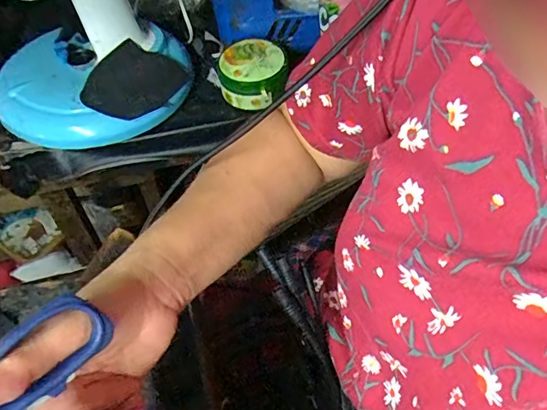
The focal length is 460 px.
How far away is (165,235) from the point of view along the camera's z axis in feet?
1.000

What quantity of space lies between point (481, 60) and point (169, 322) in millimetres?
230

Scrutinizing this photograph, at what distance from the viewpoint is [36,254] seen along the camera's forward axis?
40.47 inches

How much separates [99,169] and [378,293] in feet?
1.728

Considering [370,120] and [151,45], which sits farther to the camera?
[151,45]

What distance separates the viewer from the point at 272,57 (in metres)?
0.662

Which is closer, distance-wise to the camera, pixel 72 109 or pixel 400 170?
pixel 400 170

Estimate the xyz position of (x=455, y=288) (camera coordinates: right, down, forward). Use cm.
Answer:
(8.7, 4.0, 21.9)

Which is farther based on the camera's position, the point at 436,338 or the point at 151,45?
the point at 151,45

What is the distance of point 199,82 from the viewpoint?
71.9cm

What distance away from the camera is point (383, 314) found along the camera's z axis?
0.913ft

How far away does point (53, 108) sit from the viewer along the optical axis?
0.644 metres

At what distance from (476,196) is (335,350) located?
19.0cm

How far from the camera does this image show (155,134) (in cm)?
68.1

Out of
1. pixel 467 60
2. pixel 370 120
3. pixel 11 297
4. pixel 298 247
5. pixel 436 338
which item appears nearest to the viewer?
pixel 467 60

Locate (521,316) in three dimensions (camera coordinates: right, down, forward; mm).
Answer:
(105, 47, 195)

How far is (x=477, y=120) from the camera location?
20.9 cm

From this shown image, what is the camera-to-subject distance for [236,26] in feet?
2.233

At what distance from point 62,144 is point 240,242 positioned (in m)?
0.422

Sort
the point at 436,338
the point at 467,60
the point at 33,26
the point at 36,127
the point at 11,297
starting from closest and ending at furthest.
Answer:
the point at 467,60, the point at 436,338, the point at 11,297, the point at 36,127, the point at 33,26

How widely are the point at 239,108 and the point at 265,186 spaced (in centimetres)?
35.6

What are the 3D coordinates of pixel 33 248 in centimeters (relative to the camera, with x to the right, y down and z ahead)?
(-54.2, 9.9, 103.9)

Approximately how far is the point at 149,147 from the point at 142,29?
8.03 inches
